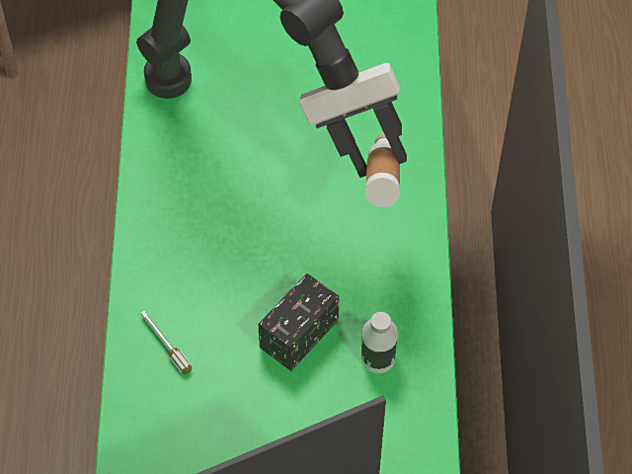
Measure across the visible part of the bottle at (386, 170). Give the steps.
True span ≈ 4.8 cm
Opposite edges: (366, 170), (399, 170)
Apparent span = 399 − 366 = 33 px
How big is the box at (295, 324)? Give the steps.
True span ≈ 14.1 cm
Opposite edges: (268, 354), (329, 288)
Apparent span = √((329 − 268)² + (354 − 288)²) = 90 px
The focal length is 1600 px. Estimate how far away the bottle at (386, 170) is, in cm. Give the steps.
Distance = focal length × true span ÷ apparent span = 1600 × 4.8 ÷ 33 = 232.7 cm
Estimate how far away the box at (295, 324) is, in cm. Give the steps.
Distance = focal length × true span ÷ apparent span = 1600 × 14.1 ÷ 90 = 250.7 cm
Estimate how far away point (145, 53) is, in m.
2.69
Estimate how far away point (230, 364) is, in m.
2.50
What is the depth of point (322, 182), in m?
2.67
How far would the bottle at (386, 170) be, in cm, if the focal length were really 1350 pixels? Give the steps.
Distance = focal length × true span ÷ apparent span = 1350 × 4.8 ÷ 33 = 196.4 cm
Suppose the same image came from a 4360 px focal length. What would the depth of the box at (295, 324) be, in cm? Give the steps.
Distance = focal length × true span ÷ apparent span = 4360 × 14.1 ÷ 90 = 683.1 cm
